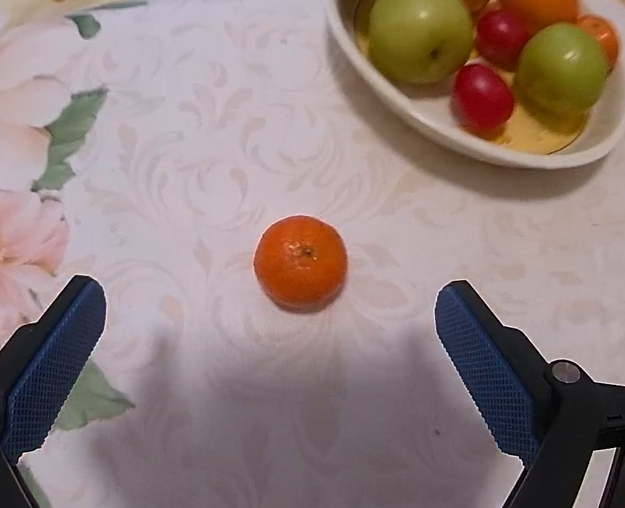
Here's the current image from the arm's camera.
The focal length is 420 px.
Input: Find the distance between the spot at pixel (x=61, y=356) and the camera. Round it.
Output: ~3 inches
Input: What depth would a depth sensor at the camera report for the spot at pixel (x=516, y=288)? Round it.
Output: ~7 inches
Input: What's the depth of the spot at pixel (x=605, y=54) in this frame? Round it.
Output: ~7 inches
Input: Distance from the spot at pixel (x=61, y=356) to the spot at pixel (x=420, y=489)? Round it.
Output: ~6 inches
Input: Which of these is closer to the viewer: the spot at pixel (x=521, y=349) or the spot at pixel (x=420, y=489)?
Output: the spot at pixel (x=521, y=349)
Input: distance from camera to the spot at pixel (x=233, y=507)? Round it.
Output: ~6 inches
